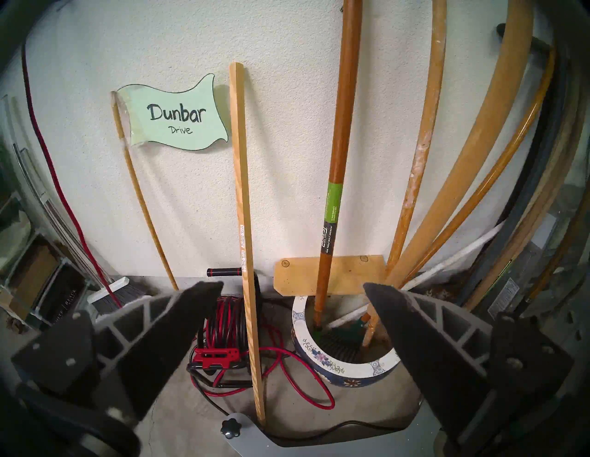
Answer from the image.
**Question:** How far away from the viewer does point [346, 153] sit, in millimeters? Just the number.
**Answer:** 415

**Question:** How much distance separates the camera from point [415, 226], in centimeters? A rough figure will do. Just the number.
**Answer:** 68

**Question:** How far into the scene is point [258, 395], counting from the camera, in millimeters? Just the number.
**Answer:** 601

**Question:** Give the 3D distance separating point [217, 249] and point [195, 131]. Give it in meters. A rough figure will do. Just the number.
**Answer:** 0.40

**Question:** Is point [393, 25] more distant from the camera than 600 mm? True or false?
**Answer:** False.

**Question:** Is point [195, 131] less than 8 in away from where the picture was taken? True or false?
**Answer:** False.

